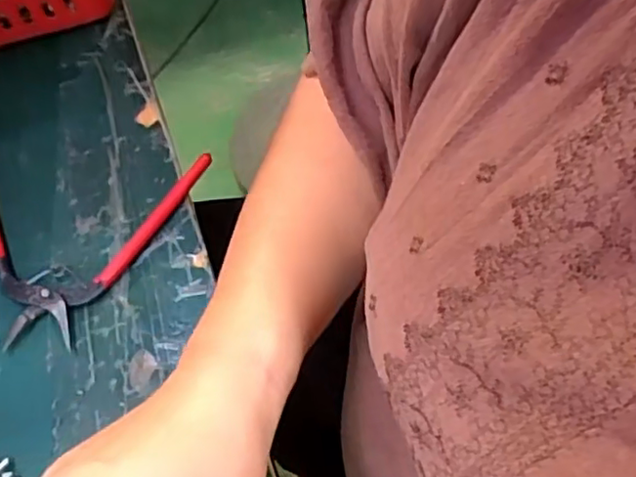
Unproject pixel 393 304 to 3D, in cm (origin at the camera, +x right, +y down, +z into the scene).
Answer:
(2.7, 2.4, 22.0)

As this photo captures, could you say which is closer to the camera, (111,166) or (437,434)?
(437,434)

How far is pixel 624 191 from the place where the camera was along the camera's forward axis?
6.26 inches

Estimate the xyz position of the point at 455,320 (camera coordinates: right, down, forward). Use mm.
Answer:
(43, 26, 193)

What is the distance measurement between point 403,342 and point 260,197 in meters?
0.129

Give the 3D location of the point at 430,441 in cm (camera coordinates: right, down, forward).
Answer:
(3.9, 7.0, 20.9)

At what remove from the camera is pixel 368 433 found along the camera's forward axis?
324 millimetres

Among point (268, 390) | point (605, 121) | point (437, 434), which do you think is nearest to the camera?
point (605, 121)

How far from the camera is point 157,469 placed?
0.208 meters

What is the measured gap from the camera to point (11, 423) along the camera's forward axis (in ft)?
1.067

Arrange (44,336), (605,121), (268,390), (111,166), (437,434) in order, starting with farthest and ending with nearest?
(111,166) > (44,336) > (268,390) > (437,434) > (605,121)

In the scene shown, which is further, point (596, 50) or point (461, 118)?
point (461, 118)

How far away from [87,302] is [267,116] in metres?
0.945

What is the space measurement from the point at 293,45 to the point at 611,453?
1393 mm

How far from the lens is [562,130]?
0.176m

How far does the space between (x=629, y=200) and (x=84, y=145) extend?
1.102ft

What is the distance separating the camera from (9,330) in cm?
34.3

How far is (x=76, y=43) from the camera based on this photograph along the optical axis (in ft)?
1.430

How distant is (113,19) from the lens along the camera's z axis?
0.442 m

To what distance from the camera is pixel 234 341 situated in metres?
0.248

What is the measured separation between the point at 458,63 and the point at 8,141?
31.2cm

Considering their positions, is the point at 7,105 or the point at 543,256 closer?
the point at 543,256

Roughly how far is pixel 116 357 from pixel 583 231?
25.4 centimetres
